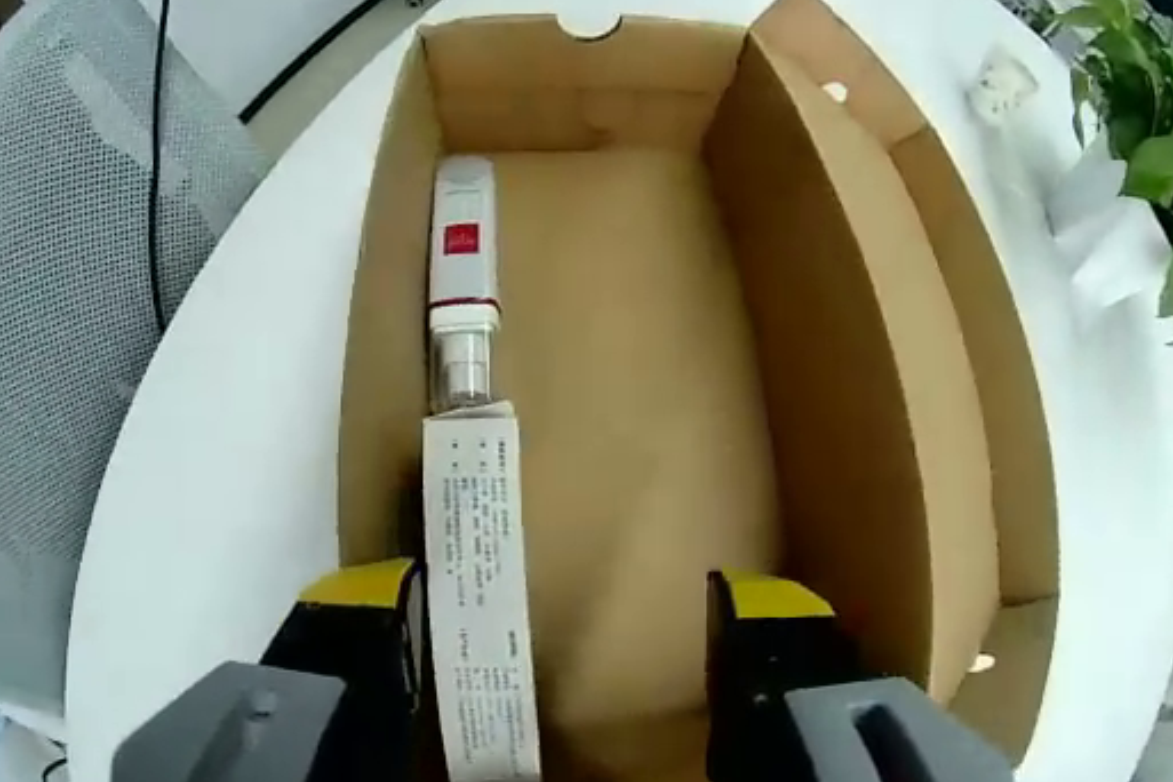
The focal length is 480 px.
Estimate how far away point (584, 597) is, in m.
0.171
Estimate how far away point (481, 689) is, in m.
0.104
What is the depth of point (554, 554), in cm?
17.7
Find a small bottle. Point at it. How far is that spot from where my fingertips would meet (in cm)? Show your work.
Where the fingertips would meet: at (604, 543), depth ≈ 12.8 cm
Small bottle: at (465, 243), depth ≈ 19.5 cm
Forward = object depth - fingertip depth = 19.5 - 12.8 = 6.7 cm
Right of the fingertips ≈ -5.2 cm
Down from the fingertips ≈ -9.8 cm
Distance = √(forward² + right² + down²) = √(6.7² + (-5.2)² + (-9.8)²) = 13.0 cm
